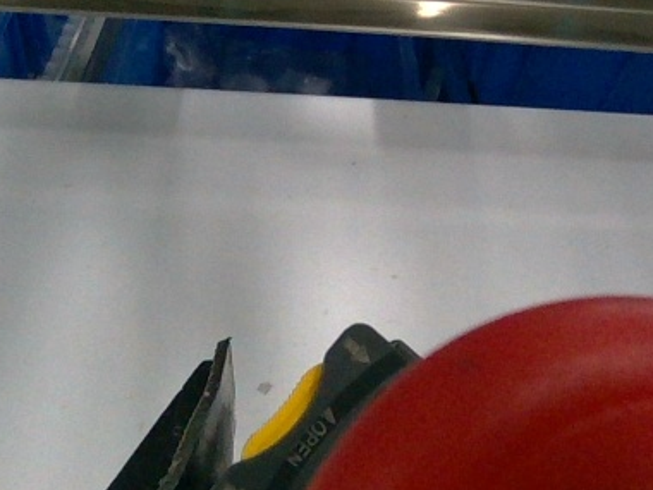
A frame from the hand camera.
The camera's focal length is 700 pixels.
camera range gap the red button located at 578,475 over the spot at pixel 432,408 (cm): 2.4
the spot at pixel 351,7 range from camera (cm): 29.8
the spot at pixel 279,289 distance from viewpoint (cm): 32.0
